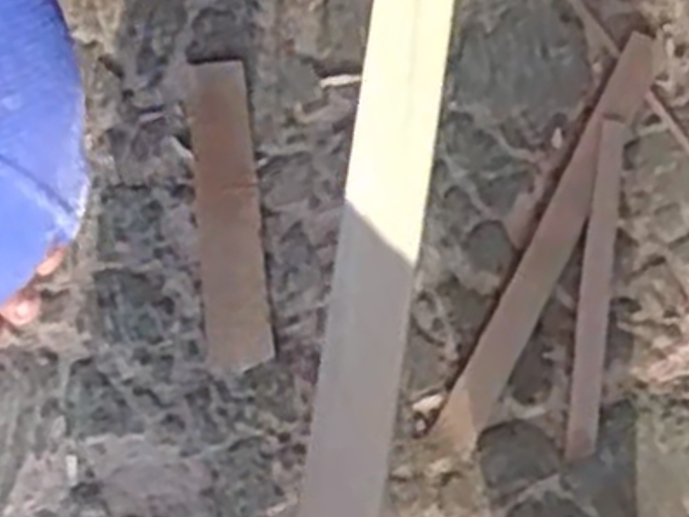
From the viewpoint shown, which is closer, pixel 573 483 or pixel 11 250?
pixel 11 250

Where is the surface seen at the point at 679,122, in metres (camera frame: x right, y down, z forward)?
(0.163, -0.067, 0.659)

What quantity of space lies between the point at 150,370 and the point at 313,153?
0.431 ft

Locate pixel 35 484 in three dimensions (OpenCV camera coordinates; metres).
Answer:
(-0.138, 0.102, 0.583)

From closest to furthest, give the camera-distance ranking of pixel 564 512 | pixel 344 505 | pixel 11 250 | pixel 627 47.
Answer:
pixel 11 250, pixel 344 505, pixel 564 512, pixel 627 47

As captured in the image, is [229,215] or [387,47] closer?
[387,47]

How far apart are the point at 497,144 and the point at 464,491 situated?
6.65 inches

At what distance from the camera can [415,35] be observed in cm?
46.5

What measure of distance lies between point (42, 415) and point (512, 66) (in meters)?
0.28

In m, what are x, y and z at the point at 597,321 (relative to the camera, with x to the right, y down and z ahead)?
(0.117, 0.029, 0.626)

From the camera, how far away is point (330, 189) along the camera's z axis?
0.64 metres

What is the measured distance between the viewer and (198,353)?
23.87 inches

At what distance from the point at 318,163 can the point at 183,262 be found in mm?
82

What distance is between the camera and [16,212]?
265 millimetres

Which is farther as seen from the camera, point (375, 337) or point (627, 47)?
point (627, 47)

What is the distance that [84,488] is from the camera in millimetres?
586

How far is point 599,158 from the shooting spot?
2.128 feet

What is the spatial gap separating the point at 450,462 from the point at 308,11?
0.758 feet

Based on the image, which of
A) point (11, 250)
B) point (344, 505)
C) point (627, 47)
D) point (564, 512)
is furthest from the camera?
point (627, 47)

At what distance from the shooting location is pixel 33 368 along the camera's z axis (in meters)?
0.60

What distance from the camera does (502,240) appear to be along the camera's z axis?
0.64 metres

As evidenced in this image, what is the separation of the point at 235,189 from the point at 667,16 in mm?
236

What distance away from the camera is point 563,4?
66.8cm
